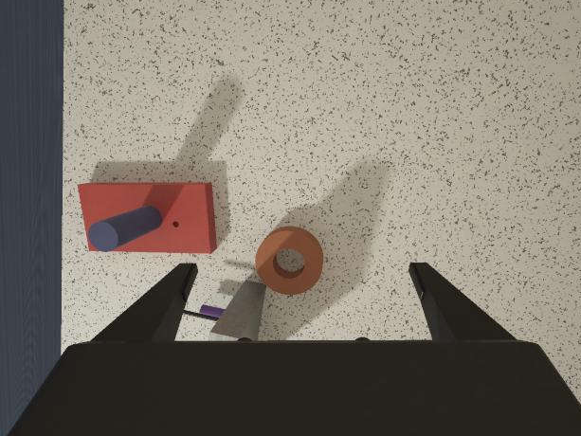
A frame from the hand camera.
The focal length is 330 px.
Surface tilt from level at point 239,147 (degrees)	0
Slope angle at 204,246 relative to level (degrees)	0
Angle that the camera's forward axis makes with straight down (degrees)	15
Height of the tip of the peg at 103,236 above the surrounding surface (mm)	69
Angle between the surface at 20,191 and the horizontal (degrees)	90
